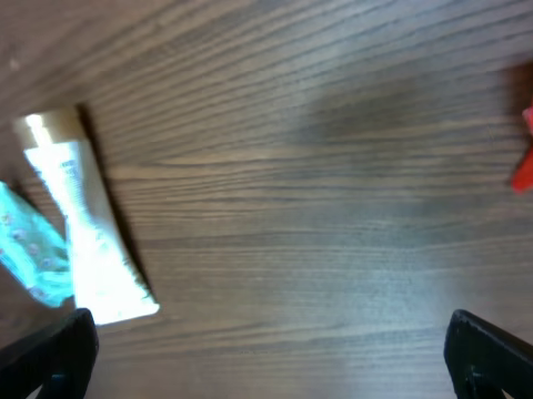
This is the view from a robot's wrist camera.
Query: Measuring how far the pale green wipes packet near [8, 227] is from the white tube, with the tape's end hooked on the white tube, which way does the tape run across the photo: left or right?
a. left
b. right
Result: a
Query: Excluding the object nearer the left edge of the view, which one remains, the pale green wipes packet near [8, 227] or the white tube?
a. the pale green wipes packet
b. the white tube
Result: b
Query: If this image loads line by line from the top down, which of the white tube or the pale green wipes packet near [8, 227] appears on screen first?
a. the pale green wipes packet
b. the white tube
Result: a
